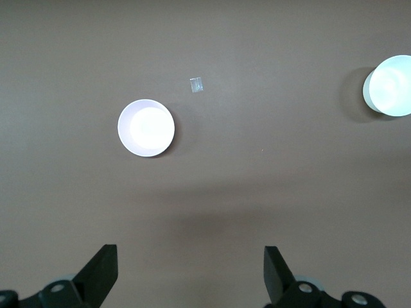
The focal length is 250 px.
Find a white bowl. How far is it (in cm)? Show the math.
Position in the image: (388, 85)
Endpoints: (386, 59), (386, 115)
Span in the image = 115 - 59 = 56 px
True span ≈ 11.1 cm
Distance = focal length · true span / span in the image = 250 · 11.1 / 56 = 49.6 cm
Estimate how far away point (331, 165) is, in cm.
55.1
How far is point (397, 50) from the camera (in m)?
0.515
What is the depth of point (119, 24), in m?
0.528
